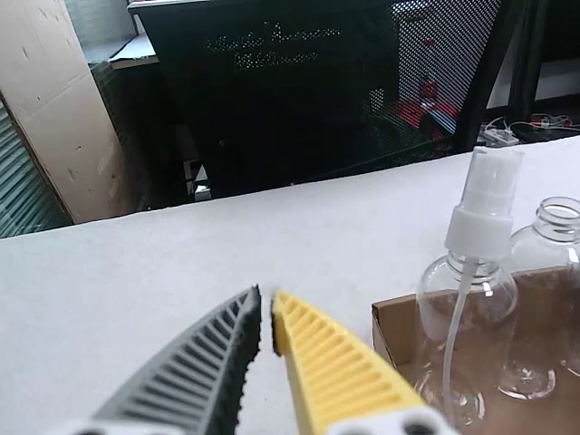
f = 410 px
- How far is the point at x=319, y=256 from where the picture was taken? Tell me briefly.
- The depth of the point at x=319, y=256 is 0.359 m.
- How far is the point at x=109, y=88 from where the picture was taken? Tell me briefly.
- The depth of the point at x=109, y=88 is 1.433 m.
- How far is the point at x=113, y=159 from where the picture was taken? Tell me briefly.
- The depth of the point at x=113, y=159 is 1.354 m.
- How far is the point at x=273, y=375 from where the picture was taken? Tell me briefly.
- The depth of the point at x=273, y=375 is 0.267 m.
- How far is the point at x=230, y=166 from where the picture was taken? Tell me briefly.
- The depth of the point at x=230, y=166 is 0.684 m.
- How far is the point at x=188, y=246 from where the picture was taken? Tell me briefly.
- The depth of the point at x=188, y=246 is 0.404 m.
